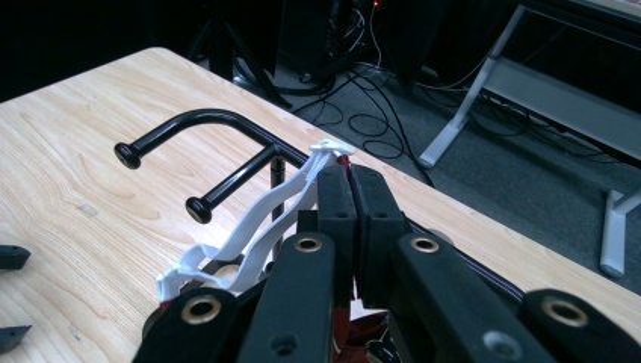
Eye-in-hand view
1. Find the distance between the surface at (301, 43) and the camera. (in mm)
1455 millimetres.
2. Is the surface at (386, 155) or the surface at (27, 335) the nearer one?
The surface at (27, 335).
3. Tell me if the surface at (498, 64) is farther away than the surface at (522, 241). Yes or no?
Yes.
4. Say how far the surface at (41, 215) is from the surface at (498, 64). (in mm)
1517 millimetres.
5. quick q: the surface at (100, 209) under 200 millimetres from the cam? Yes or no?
No.
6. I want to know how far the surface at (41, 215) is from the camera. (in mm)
327 millimetres.
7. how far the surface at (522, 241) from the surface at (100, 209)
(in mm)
470 millimetres.
